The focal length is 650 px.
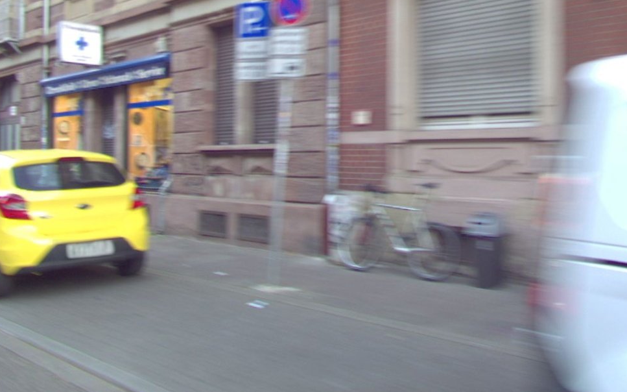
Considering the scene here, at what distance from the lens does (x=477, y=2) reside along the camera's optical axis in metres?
7.31

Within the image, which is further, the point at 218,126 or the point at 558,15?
the point at 218,126

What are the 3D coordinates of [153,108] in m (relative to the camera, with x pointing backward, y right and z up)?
(-12.64, -2.99, 1.63)

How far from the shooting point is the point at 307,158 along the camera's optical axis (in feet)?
29.8

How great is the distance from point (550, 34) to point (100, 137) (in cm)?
1082

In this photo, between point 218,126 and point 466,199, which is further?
point 218,126

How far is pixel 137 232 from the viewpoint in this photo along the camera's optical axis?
7702mm

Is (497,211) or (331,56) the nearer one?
(497,211)

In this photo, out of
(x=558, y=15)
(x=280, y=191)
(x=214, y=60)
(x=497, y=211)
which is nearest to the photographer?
(x=558, y=15)

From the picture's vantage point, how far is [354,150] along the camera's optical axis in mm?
8565

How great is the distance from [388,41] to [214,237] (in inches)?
173

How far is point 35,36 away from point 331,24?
10.2m

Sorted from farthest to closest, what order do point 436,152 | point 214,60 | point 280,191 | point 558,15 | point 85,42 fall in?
point 85,42 > point 214,60 > point 280,191 > point 436,152 > point 558,15

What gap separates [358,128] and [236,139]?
2526 mm

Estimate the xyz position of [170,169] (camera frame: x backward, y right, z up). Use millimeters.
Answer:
(-11698, -2472, 458)

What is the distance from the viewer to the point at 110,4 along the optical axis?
13761 millimetres

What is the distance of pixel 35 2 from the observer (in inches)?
639

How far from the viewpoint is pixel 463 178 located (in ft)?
23.8

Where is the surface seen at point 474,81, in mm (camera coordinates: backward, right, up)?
(-7374, 1890, 1303)

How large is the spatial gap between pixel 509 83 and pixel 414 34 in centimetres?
152

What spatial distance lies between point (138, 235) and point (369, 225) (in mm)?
2670

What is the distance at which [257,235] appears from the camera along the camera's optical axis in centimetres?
996

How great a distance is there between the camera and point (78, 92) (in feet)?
47.3
